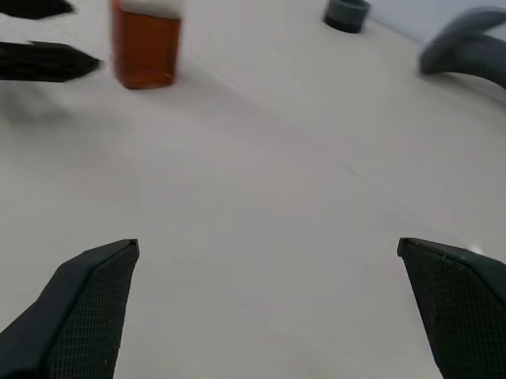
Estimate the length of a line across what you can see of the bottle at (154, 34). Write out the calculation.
Real size ≈ 5.6 cm
Opposite edges: (113, 34), (178, 34)
Size in pixels = 178 − 113 = 65 px
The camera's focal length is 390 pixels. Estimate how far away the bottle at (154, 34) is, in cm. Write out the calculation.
Depth = focal length × real size ÷ size in pixels = 390 × 5.6 ÷ 65 = 33.6 cm
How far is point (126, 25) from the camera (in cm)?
31.5
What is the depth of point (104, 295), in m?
0.077
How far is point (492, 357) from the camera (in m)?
0.066
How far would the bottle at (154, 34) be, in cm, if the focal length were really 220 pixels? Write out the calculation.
Depth = focal length × real size ÷ size in pixels = 220 × 5.6 ÷ 65 = 19.0 cm
